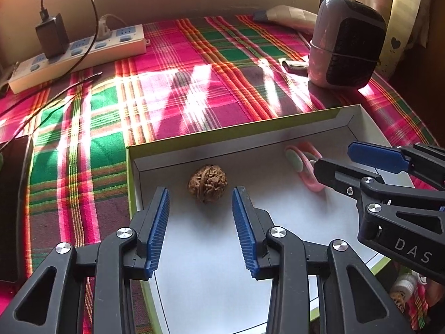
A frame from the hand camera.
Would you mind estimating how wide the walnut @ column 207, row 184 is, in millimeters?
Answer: The width of the walnut @ column 207, row 184 is 28 mm.
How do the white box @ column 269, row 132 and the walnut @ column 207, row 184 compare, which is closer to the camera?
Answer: Comparing the white box @ column 269, row 132 and the walnut @ column 207, row 184, the smaller distance from the camera belongs to the walnut.
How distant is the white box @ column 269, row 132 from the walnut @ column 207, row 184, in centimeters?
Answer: The Euclidean distance from the walnut @ column 207, row 184 to the white box @ column 269, row 132 measures 7 cm.
